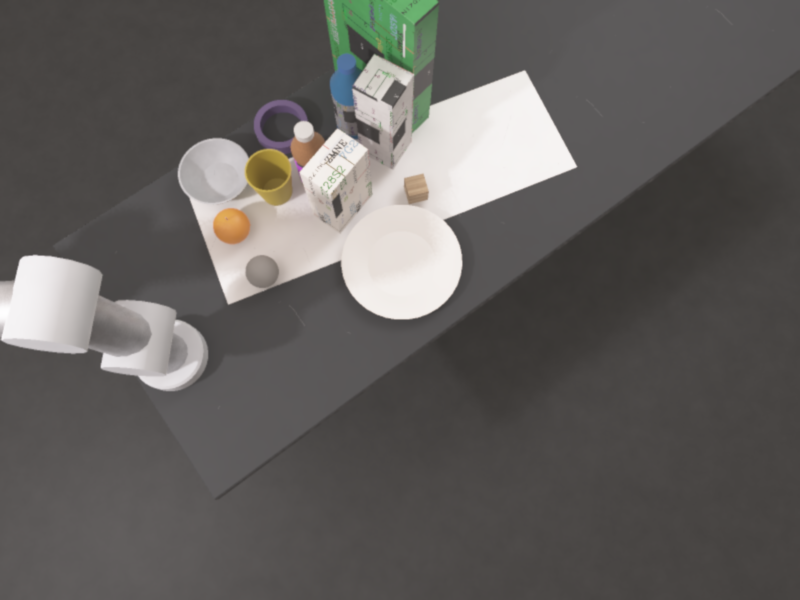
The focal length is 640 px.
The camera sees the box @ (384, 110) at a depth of 0.995 metres.
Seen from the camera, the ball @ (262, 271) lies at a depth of 1.068 metres.
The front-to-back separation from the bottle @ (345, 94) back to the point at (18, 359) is 0.683 metres.
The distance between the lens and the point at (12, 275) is 1.802 metres.
